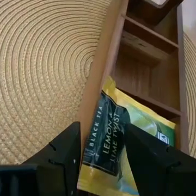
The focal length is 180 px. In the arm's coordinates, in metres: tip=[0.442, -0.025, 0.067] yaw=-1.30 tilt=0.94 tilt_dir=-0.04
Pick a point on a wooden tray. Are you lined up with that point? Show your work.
Wooden tray: pixel (153, 65)
Spot straight below the gripper: (105, 130)
Gap right in the image ≈ 0.078 m
Gap up in the image ≈ 0.097 m
Image right, in the arm's axes = (cos(yaw), sin(yaw)) = (cos(-1.30), sin(-1.30)) = (0.267, -0.964)
Image up, in the arm's axes = (-sin(yaw), cos(yaw)) = (0.964, 0.267)
Move = gap right × image right + gap up × image up = 0.078 × (0.267, -0.964) + 0.097 × (0.964, 0.267) = (0.114, -0.049) m
Goal = tip + move = (0.442, -0.025) + (0.114, -0.049) = (0.556, -0.074) m
Length of the move = √(0.114² + (-0.049)²) = 0.124 m
Lined up (within 0.02 m)? 0.124 ≥ 0.02, so no
